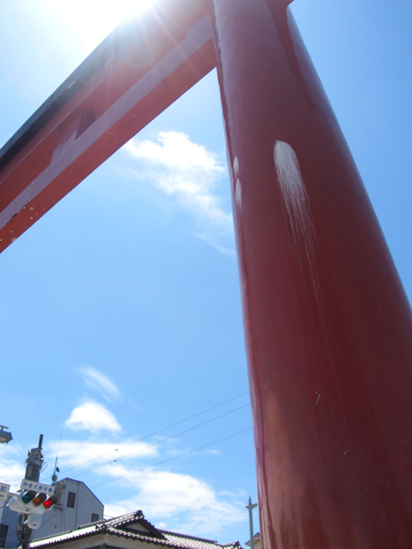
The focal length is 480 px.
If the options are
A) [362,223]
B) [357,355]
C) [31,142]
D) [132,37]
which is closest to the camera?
[357,355]

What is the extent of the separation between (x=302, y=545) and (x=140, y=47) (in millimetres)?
3915

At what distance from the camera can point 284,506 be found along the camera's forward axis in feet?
3.31

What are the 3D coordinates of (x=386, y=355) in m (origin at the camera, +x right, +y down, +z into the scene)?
(0.41, 0.18, 1.13)

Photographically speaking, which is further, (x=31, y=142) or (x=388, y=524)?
(x=31, y=142)

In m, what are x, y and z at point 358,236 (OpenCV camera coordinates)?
(0.43, -0.11, 1.38)

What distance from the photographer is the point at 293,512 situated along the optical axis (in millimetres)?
986

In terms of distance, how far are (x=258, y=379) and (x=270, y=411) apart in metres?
0.10

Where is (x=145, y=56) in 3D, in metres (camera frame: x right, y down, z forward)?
(-0.51, -1.84, 3.99)

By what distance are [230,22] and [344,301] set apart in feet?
5.45

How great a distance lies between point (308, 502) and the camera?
3.19 ft

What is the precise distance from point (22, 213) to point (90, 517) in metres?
29.7

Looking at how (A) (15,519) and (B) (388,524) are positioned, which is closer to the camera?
(B) (388,524)

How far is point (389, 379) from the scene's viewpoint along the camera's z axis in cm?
108

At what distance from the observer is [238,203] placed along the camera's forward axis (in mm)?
1631

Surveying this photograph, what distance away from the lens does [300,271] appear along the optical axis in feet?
4.25

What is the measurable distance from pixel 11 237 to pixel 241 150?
345cm

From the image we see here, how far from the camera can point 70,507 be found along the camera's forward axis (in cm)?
2815

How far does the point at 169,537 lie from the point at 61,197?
19738 millimetres

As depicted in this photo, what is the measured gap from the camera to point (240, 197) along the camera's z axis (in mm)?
1627

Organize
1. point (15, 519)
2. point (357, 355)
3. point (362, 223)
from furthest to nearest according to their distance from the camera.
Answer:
1. point (15, 519)
2. point (362, 223)
3. point (357, 355)

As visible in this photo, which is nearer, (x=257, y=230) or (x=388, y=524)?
(x=388, y=524)

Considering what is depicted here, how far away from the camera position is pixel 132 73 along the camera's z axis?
13.6ft
